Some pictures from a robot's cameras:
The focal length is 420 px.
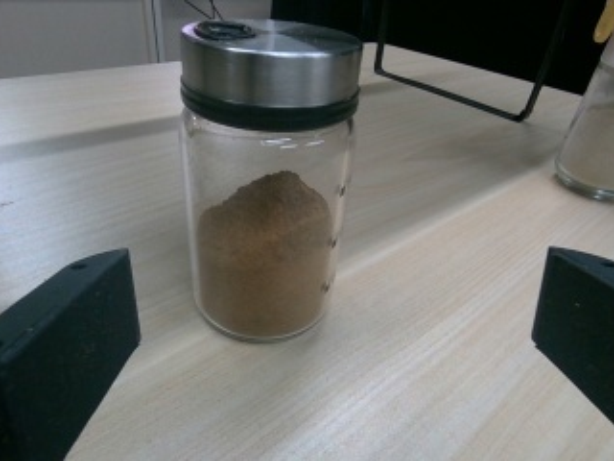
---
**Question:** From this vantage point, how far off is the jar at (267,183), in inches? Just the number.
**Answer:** 4.8

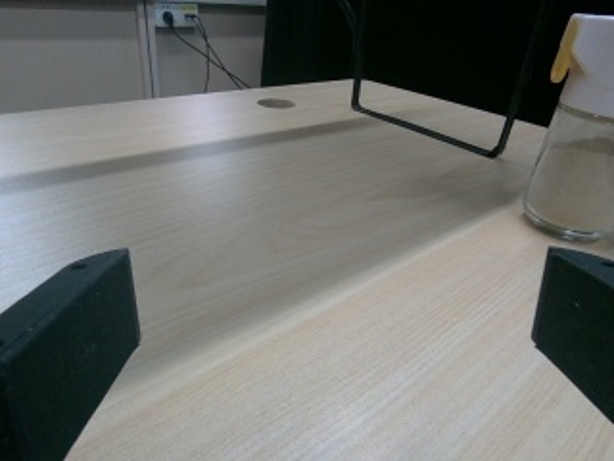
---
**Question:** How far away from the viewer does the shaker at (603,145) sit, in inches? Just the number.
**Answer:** 8.8

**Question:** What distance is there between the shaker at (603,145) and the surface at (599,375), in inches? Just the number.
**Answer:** 7.8

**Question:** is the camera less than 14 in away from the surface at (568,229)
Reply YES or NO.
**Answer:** YES

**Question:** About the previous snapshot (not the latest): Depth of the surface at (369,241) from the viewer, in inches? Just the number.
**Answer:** 8.3

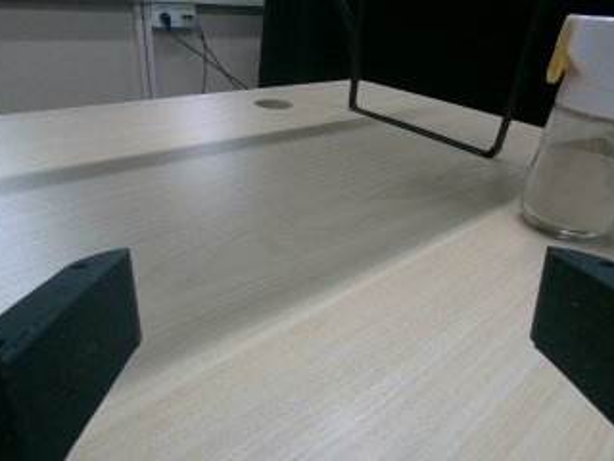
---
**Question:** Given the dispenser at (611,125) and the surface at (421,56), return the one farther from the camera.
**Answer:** surface at (421,56)

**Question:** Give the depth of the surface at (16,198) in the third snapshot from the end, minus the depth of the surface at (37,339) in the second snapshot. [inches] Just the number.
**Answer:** 6.3

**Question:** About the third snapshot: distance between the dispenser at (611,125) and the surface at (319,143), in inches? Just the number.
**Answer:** 8.9

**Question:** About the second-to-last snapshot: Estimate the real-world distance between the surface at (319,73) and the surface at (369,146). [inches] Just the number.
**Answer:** 42.1

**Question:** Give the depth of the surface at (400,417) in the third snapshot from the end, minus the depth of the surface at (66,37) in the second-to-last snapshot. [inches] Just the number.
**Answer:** -46.9

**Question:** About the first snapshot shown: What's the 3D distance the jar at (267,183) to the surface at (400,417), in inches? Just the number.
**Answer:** 3.3

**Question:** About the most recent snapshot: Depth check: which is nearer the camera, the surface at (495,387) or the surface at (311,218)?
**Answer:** surface at (495,387)

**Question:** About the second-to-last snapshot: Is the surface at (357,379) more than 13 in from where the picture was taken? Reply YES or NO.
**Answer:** NO

